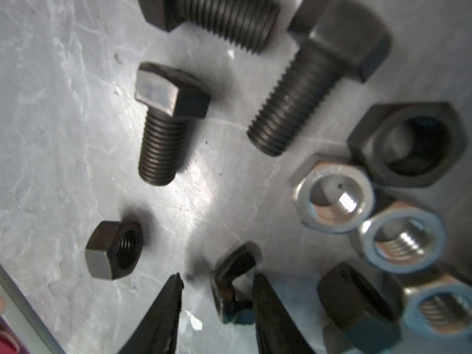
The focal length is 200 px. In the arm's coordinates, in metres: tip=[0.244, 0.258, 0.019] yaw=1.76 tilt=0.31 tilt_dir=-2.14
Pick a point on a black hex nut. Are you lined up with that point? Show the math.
Black hex nut: pixel (355, 306)
Going straight down, the gripper lands at: (213, 284)
Error right in the image ~ 0.052 m
Error up in the image ~ 0.016 m, after correcting for the viewing angle (in raw pixels, the point is below the landing spot)
Image right, in the arm's axes = (cos(yaw), sin(yaw)) = (cos(1.76), sin(1.76)) = (-0.188, 0.982)
Image up, in the arm's axes = (-sin(yaw), cos(yaw)) = (-0.982, -0.188)
Move = error right * image right + error up * image up = 0.052 * (-0.188, 0.982) + 0.016 * (-0.982, -0.188) = (-0.025, 0.048) m
Goal = tip + move = (0.244, 0.258) + (-0.025, 0.048) = (0.219, 0.306) m
Length of the move = sqrt((-0.025)**2 + 0.048**2) = 0.054 m
Lined up (within 0.02 m)? 0.054 >= 0.02, so no
